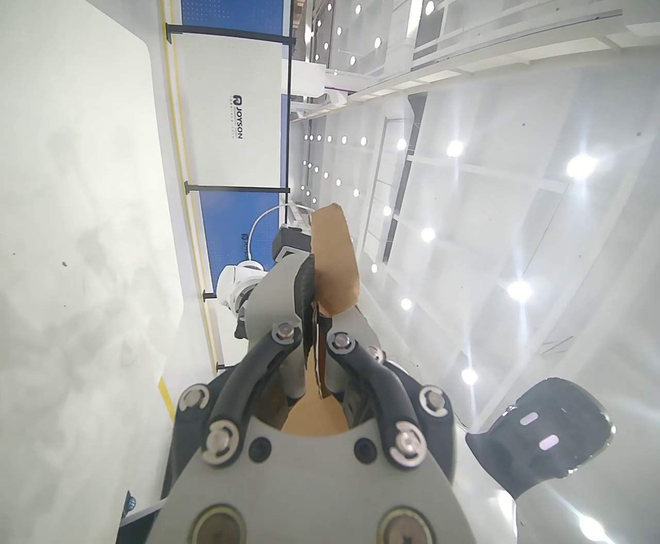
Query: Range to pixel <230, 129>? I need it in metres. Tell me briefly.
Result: The scene depth at pixel <230, 129> is 2.53 metres.
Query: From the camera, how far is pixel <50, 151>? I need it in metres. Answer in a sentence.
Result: The estimated depth of pixel <50, 151> from the camera is 0.21 metres.
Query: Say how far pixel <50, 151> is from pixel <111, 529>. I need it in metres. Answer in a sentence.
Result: The real-world distance between pixel <50, 151> and pixel <111, 529> is approximately 0.45 metres.
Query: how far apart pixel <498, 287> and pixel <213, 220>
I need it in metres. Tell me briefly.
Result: The distance of pixel <498, 287> from pixel <213, 220> is about 4.38 metres.
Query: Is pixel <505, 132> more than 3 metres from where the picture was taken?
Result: yep
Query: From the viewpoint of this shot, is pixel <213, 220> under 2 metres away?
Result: nope
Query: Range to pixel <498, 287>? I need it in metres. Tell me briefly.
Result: The depth of pixel <498, 287> is 3.87 metres.
